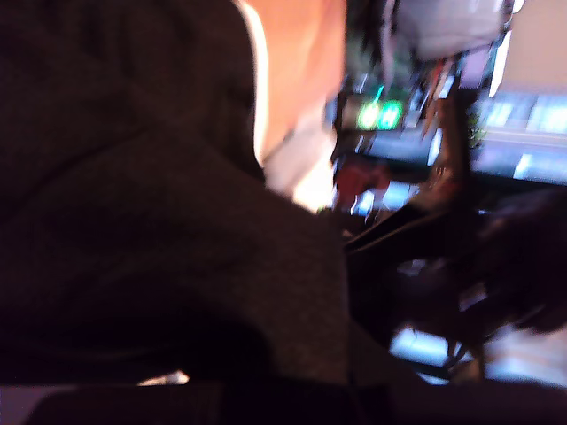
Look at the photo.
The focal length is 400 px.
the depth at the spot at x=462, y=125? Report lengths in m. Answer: Its depth is about 0.201 m.
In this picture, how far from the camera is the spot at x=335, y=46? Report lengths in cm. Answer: 52.1 cm.
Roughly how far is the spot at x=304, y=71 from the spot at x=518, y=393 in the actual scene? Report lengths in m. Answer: Around 0.431 m.
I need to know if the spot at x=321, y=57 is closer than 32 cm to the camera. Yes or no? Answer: No
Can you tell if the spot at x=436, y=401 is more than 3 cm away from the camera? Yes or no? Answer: Yes
